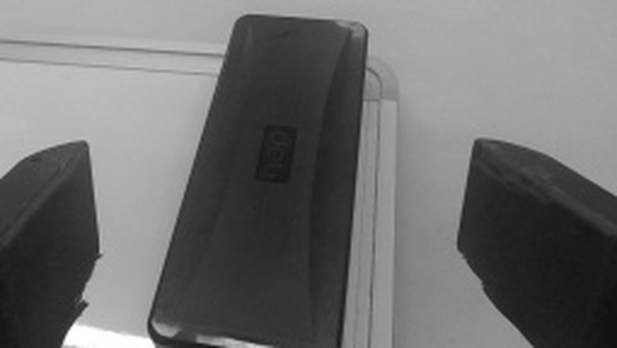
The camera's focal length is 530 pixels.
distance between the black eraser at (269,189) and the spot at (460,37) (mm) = 141
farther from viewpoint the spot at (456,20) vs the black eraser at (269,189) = spot at (456,20)
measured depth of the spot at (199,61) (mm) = 225
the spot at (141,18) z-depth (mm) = 253
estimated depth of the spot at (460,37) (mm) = 251
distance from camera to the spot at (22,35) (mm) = 228
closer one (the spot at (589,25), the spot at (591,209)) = spot at (591,209)
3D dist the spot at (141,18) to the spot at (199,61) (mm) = 54
